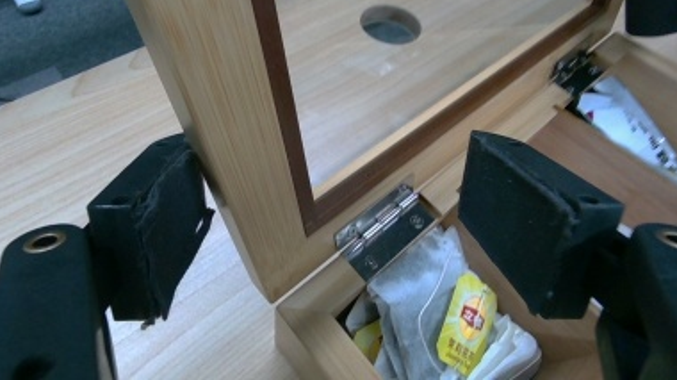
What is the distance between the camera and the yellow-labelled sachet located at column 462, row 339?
13.6 centimeters

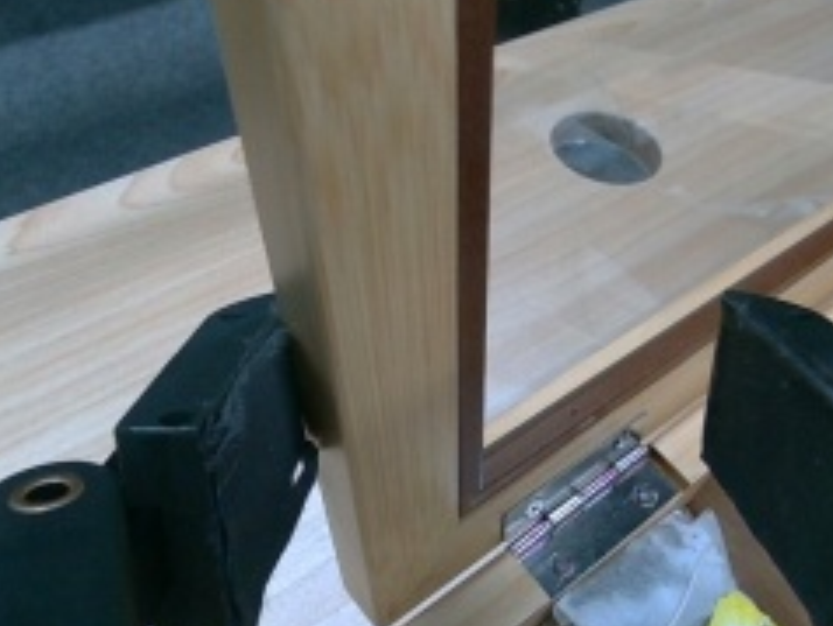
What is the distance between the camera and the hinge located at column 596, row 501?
14.9 centimeters

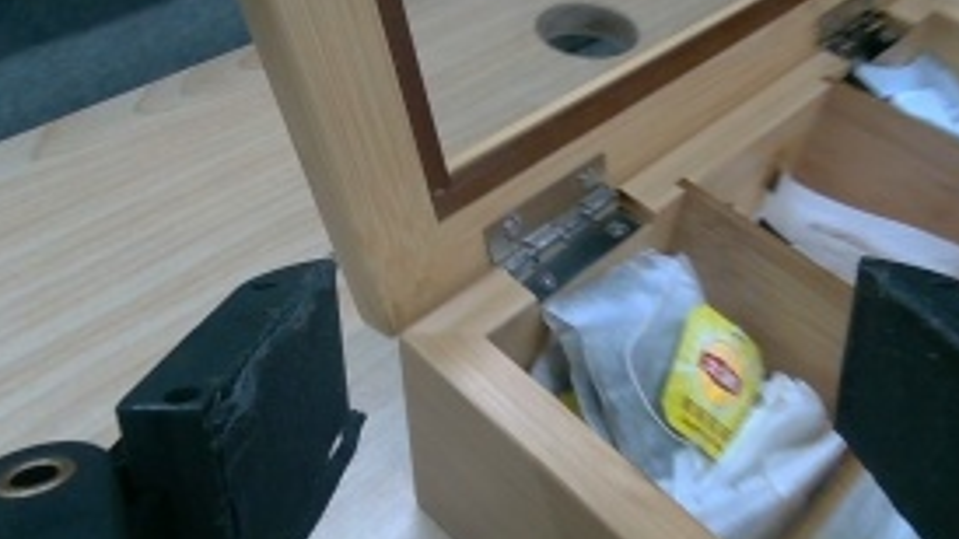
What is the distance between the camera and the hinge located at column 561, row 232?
17.2 centimeters

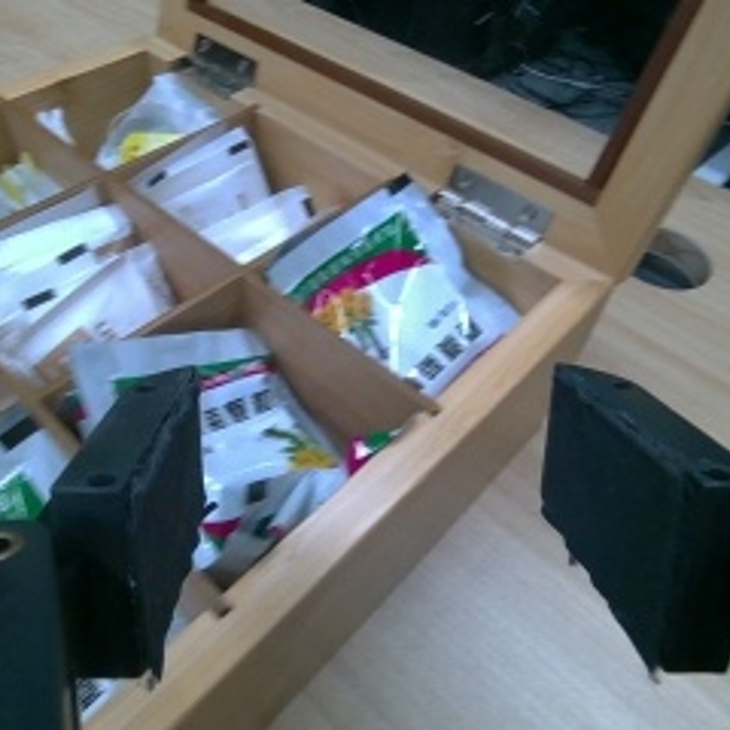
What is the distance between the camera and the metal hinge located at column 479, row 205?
22.1 centimeters

